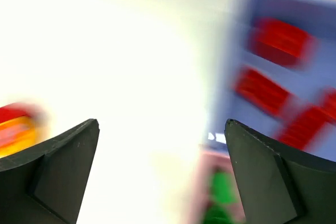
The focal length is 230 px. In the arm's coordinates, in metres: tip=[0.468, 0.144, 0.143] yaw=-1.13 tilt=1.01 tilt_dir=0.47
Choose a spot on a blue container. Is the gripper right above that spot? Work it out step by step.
Blue container: at (315, 20)
Where the gripper would land: (168, 126)
Error right in the image ≈ 0.163 m
Error up in the image ≈ 0.112 m
Image right, in the arm's axes = (cos(yaw), sin(yaw)) = (cos(-1.13), sin(-1.13)) = (0.427, -0.904)
Image up, in the arm's axes = (-sin(yaw), cos(yaw)) = (0.904, 0.427)
Move = error right · image right + error up · image up = 0.163 · (0.427, -0.904) + 0.112 · (0.904, 0.427) = (0.171, -0.100) m
Target = tip + move = (0.468, 0.144) + (0.171, -0.100) = (0.639, 0.044) m
Distance to move = √(0.171² + (-0.100)²) = 0.198 m
Lined up (within 0.02 m)? 0.198 ≥ 0.02, so no
